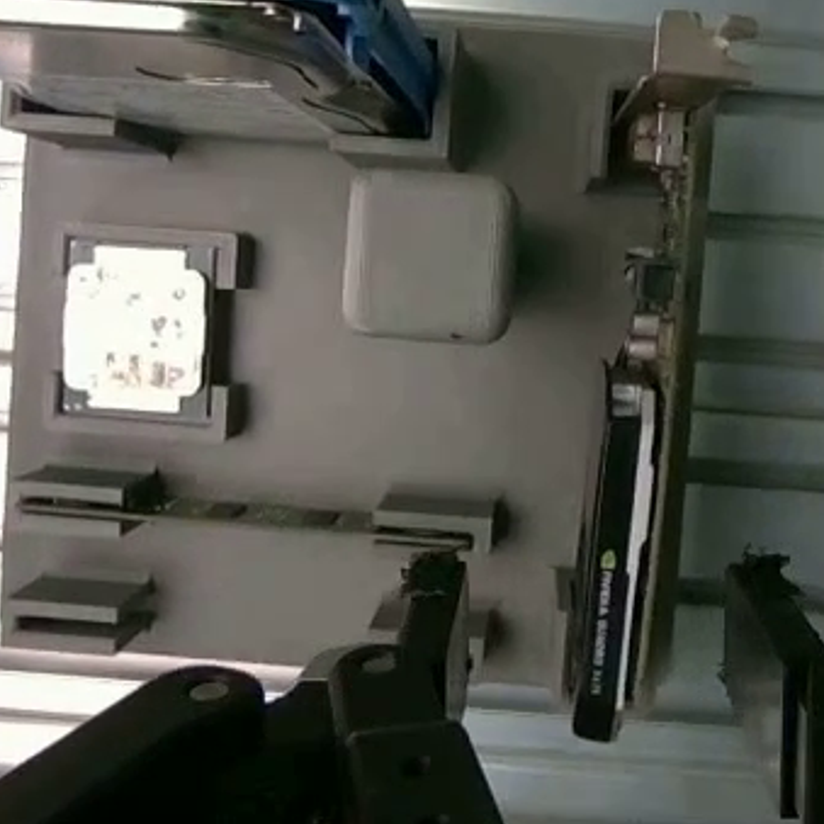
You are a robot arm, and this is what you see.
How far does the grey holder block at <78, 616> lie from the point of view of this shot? About 0.28 m.
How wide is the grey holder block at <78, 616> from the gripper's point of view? 0.02 m, roughly.
